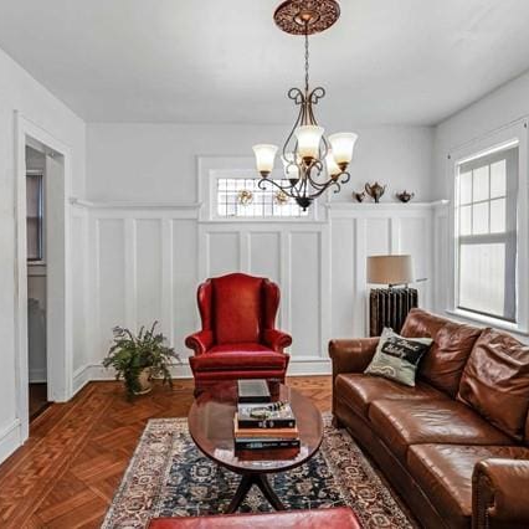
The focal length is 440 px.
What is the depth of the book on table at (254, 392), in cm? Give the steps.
Edges: (237, 391), (270, 391)
Actual size ≈ 19.5 cm
Apparent size = 270 - 237 = 33 px
Distance from the camera = focal length · actual size / apparent size = 440 · 19.5 / 33 = 260.0 cm
